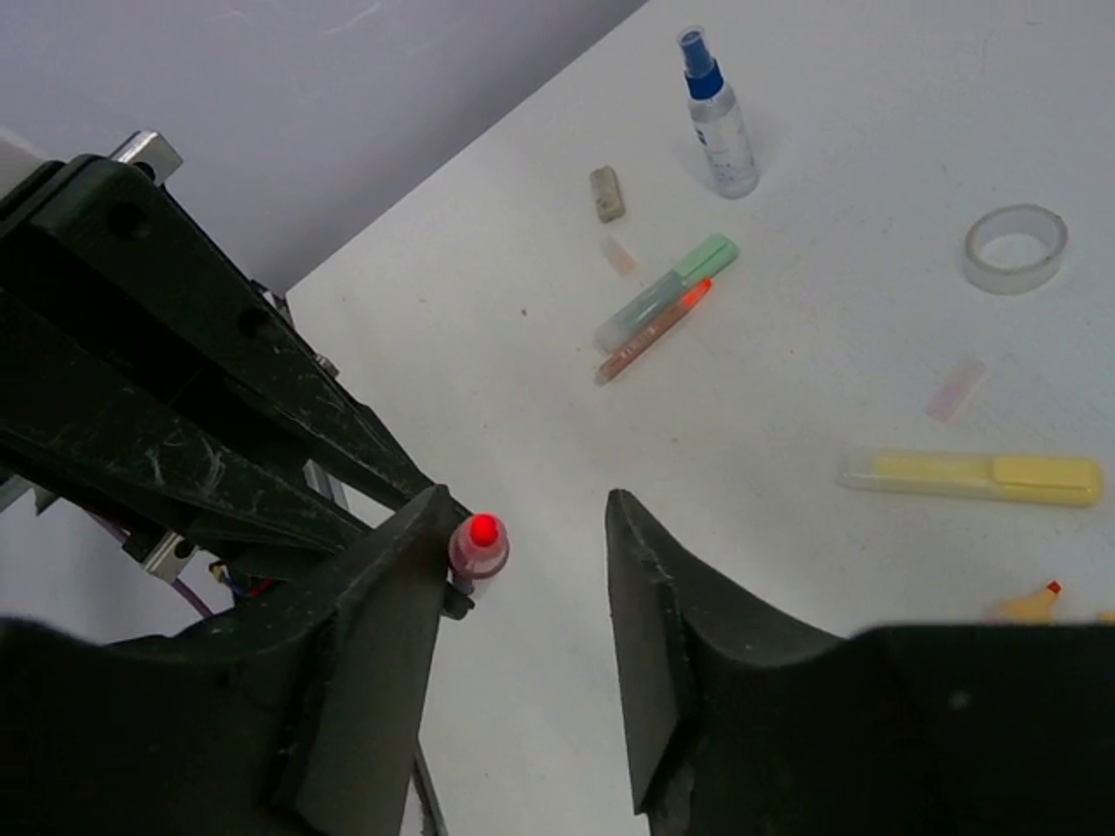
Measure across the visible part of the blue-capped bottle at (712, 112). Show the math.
True size ≈ 3.1 cm
Edges: (693, 119), (738, 104)
Size in pixels = √((738 - 693)² + (119 - 104)²) = 47 px
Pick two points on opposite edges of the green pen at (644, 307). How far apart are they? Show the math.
True size ≈ 11.9 cm
Edges: (598, 343), (731, 241)
Size in pixels = √((731 - 598)² + (343 - 241)²) = 168 px
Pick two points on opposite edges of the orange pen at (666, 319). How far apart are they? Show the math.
True size ≈ 11.0 cm
Edges: (595, 381), (711, 281)
Size in pixels = √((711 - 595)² + (381 - 281)²) = 153 px
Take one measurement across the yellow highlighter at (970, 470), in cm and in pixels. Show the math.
True size ≈ 2.3 cm
Edges: (969, 497), (972, 453)
Size in pixels = √((972 - 969)² + (497 - 453)²) = 44 px
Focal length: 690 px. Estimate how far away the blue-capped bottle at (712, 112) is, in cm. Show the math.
Distance from the camera = focal length · true size / size in pixels = 690 · 3.1 / 47 = 45.5 cm
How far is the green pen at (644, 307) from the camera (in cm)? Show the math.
Distance from the camera = focal length · true size / size in pixels = 690 · 11.9 / 168 = 48.9 cm
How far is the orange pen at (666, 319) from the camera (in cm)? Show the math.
Distance from the camera = focal length · true size / size in pixels = 690 · 11.0 / 153 = 49.6 cm
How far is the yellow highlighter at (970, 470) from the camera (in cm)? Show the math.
Distance from the camera = focal length · true size / size in pixels = 690 · 2.3 / 44 = 36.1 cm
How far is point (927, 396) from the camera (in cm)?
39.0
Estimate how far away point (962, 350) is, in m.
0.392
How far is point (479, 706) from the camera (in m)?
0.429
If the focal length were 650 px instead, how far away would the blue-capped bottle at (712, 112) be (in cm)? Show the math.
Distance from the camera = focal length · true size / size in pixels = 650 · 3.1 / 47 = 42.9 cm
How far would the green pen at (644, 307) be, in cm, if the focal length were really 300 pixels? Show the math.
Distance from the camera = focal length · true size / size in pixels = 300 · 11.9 / 168 = 21.2 cm
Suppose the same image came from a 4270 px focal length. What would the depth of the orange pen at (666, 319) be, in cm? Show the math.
Distance from the camera = focal length · true size / size in pixels = 4270 · 11.0 / 153 = 307.0 cm
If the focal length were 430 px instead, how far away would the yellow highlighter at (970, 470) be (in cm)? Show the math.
Distance from the camera = focal length · true size / size in pixels = 430 · 2.3 / 44 = 22.5 cm
